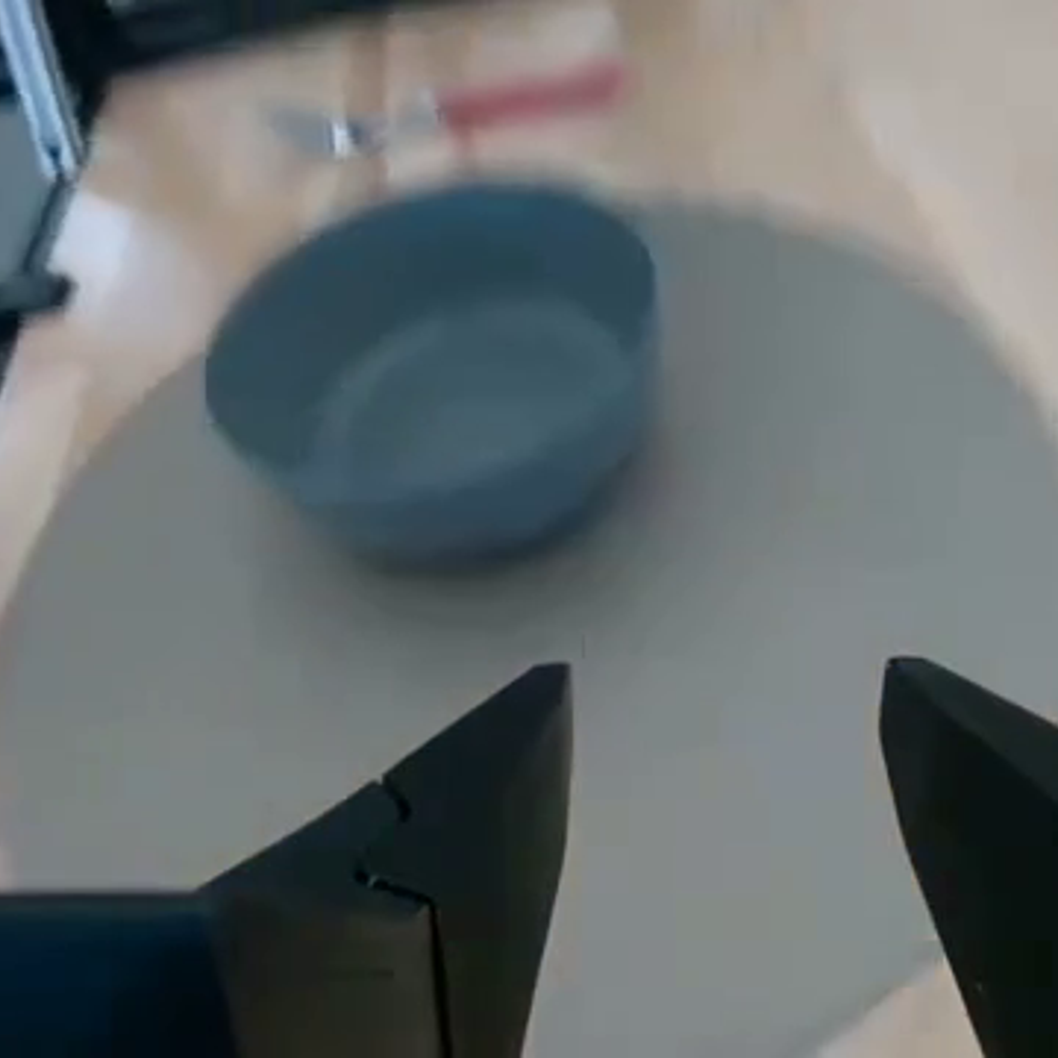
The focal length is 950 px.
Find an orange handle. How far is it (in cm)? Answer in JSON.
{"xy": [580, 89], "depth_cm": 52.5}
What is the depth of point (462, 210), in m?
0.384
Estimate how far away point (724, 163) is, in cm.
46.2
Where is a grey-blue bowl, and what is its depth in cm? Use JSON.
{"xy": [430, 365], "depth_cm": 40.1}
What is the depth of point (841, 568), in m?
0.312
